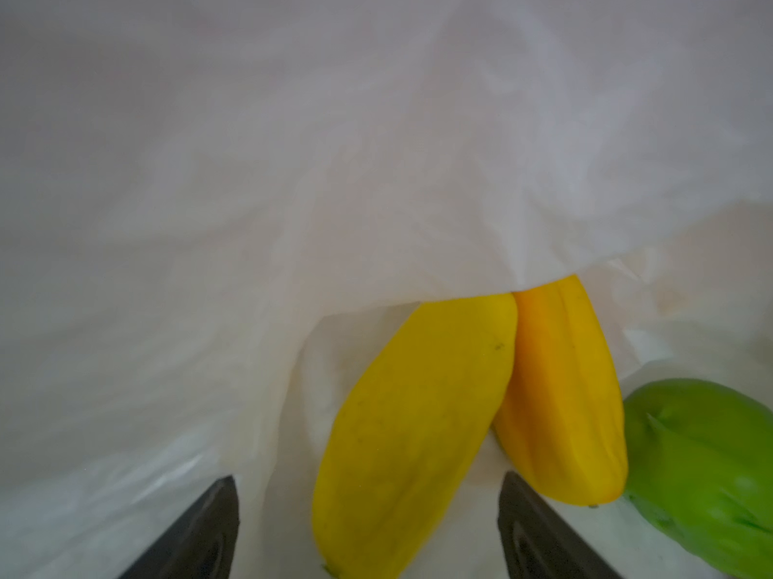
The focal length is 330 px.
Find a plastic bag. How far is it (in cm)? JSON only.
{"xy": [194, 175], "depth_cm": 17.8}
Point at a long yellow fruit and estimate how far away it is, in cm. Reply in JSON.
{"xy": [411, 426], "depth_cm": 12.2}
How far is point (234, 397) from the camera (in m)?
0.140
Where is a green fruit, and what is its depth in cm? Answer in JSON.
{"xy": [728, 483], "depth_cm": 12.3}
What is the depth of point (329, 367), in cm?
15.6
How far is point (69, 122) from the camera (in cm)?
17.0
